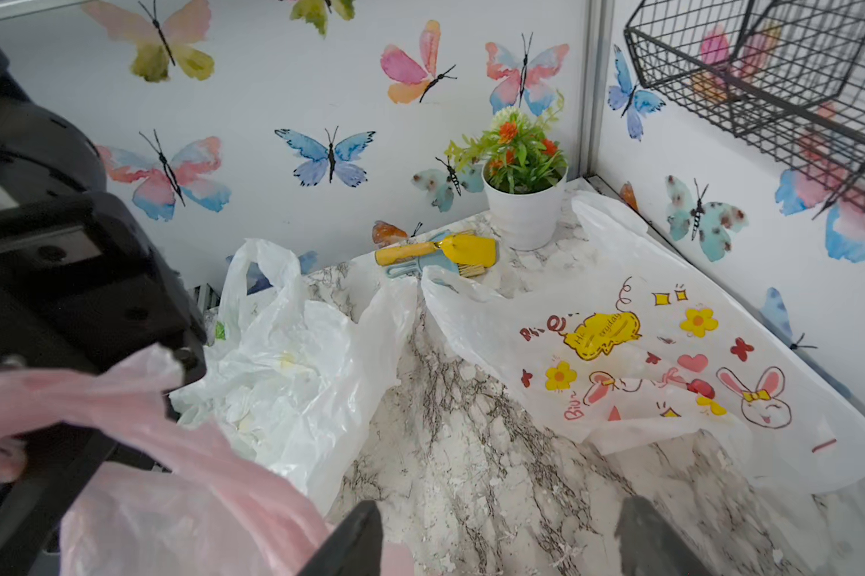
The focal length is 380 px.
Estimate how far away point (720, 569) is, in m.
0.35
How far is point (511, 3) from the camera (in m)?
0.57
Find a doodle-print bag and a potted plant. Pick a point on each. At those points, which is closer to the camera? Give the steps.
Doodle-print bag: pixel (651, 367), depth ≈ 39.7 cm
Potted plant: pixel (525, 200), depth ≈ 54.3 cm
Depths: 39.7 < 54.3
Closer to the camera: doodle-print bag
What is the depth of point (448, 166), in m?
0.70
